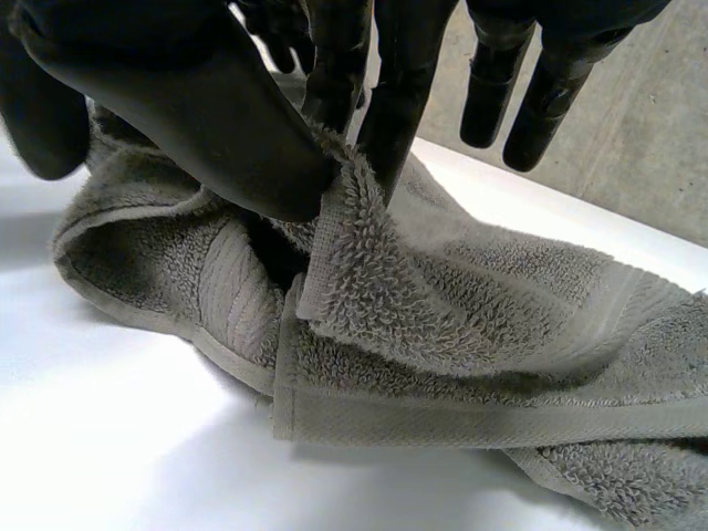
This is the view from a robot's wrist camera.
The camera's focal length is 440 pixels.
Let me know the depth of pixel (x=566, y=131). (in cm) Round it. Tell me briefly.

63 cm or so.

How far back from the lens is pixel (x=678, y=202) (cm)? Round it. Tell me briefly.

Depth: 55 cm.

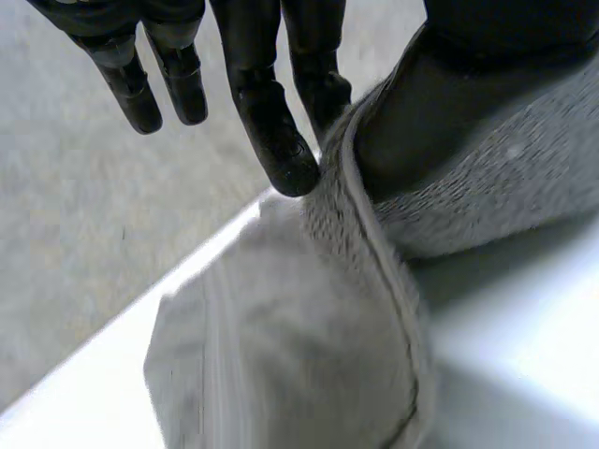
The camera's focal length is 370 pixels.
Let me know the depth of pixel (x=5, y=106). (in cm) Round it. Tell me briefly.

53 cm or so.

How far back from the lens is pixel (x=108, y=313) (cm)? Round it. Tell me briefly.

Depth: 61 cm.

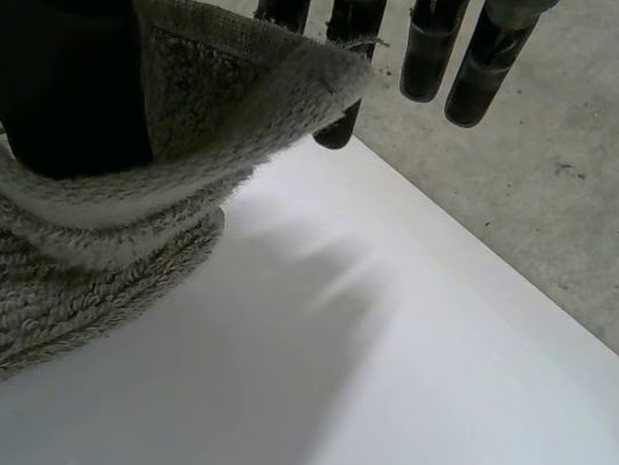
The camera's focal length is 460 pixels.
Let me know the depth of pixel (x=376, y=69). (in cm) Round it. Tell me briefly.

52 cm or so.

How far back from the lens is pixel (x=481, y=353) (cm)? Round it. Tell me briefly.

Depth: 35 cm.

